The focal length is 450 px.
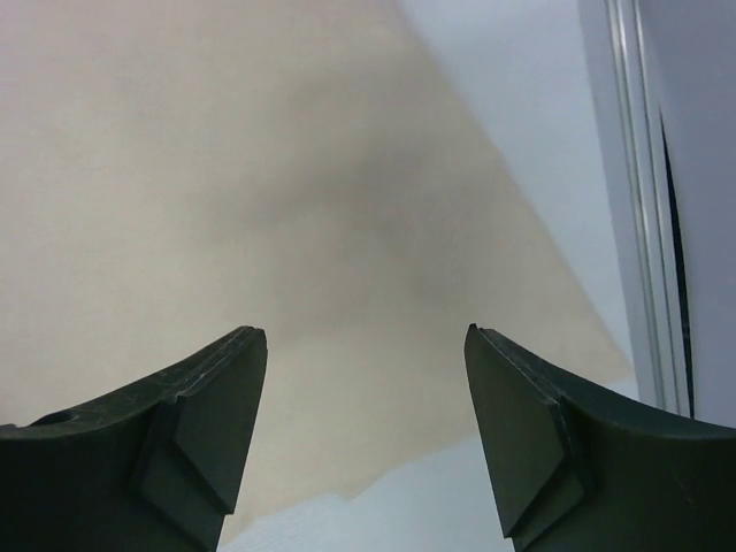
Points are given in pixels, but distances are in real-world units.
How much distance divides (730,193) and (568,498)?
1.039 ft

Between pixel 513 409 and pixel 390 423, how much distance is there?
214mm

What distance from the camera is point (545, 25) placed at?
10.40 inches

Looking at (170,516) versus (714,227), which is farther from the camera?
(714,227)

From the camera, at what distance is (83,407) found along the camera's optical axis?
0.268 feet

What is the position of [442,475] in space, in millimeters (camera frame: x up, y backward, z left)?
(-146, -327, -56)

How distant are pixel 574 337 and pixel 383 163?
187 mm

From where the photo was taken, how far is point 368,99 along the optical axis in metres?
0.25

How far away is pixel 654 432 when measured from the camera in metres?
0.06

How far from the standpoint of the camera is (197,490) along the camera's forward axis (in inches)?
3.67

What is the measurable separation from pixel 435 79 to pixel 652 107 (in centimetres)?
15.5

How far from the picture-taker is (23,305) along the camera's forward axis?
0.784 ft

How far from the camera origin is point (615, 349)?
33.4 cm

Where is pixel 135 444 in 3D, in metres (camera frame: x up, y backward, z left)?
(-0.026, -0.069, 0.035)

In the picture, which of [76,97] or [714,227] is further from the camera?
[714,227]

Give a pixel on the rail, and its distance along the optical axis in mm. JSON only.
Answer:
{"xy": [638, 173], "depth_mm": 306}

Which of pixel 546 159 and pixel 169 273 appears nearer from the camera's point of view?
pixel 169 273

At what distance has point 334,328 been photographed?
280 millimetres
